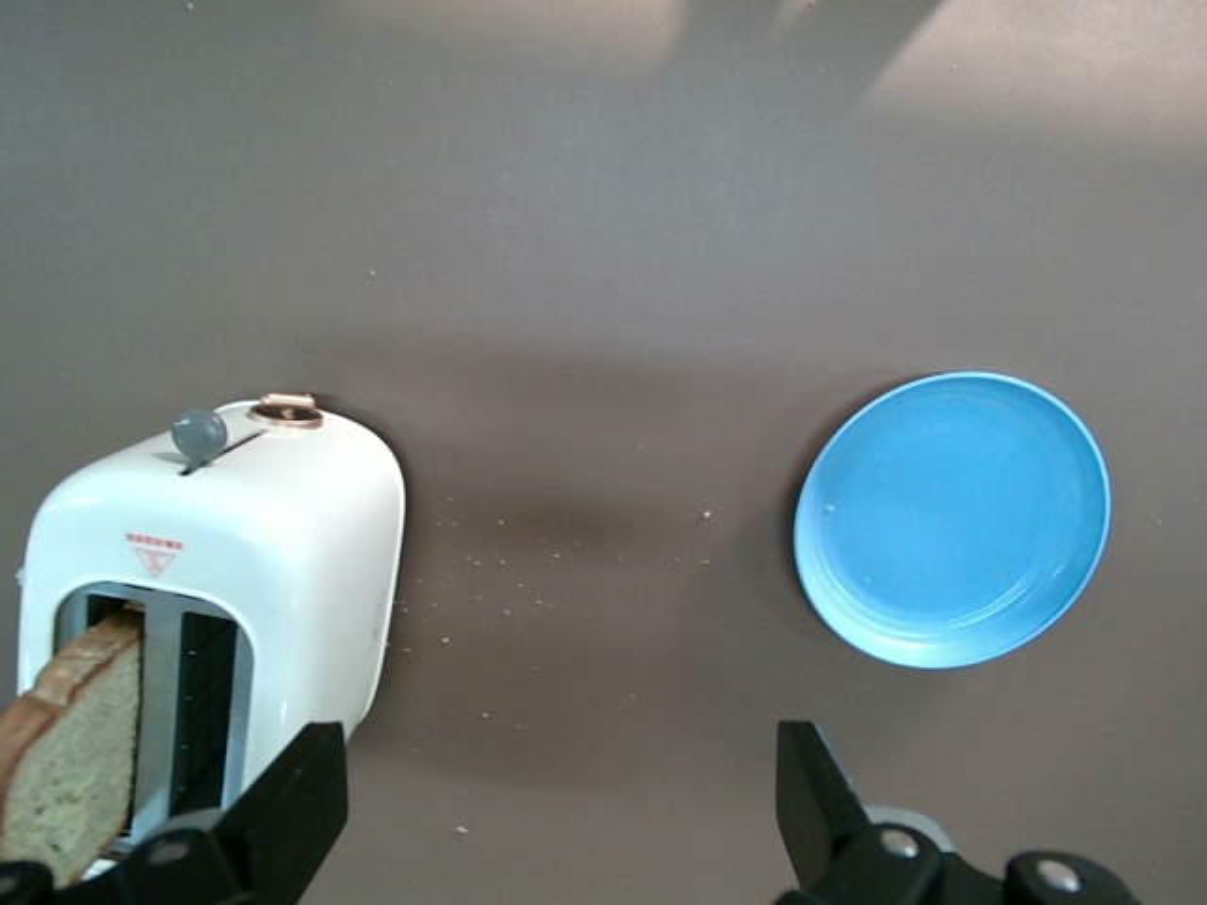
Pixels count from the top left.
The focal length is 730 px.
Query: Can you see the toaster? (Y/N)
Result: Y
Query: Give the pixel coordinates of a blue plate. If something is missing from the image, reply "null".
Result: (953, 519)
